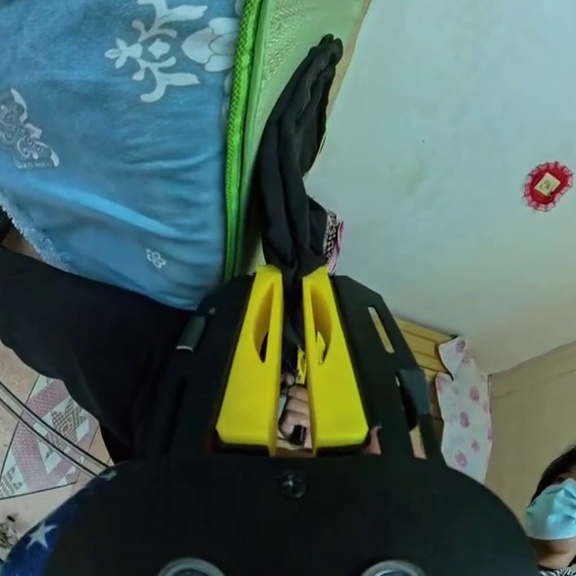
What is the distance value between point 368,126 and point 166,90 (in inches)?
51.27

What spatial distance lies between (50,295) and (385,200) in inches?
61.92

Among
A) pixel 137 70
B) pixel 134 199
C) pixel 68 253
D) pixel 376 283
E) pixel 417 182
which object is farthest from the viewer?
pixel 376 283

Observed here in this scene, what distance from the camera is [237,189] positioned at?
0.727 ft

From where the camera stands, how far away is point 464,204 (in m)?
1.319

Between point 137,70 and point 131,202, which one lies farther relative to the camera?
point 131,202

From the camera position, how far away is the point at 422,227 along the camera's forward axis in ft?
5.084

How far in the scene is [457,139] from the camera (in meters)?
1.053

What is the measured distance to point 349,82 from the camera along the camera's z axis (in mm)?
1009

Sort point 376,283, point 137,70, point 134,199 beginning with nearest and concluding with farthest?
point 137,70 → point 134,199 → point 376,283

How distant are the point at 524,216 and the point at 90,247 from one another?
1.917 metres

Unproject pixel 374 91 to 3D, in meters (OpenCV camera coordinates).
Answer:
(0.389, -0.883, 1.011)

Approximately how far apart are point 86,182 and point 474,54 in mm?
1384

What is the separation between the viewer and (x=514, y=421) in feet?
7.325

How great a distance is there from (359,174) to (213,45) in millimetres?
1436

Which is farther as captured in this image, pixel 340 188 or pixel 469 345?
pixel 469 345

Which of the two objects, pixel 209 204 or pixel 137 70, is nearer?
pixel 137 70

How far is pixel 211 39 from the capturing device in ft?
0.368

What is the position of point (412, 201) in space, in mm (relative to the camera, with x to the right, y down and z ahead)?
(716, -491, 1432)

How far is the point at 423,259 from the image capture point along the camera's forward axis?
5.791 feet

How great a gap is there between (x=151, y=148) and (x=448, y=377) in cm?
268.1

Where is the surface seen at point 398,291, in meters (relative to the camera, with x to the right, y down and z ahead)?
(0.900, 0.037, 2.126)

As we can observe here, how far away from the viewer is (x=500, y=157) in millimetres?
1026
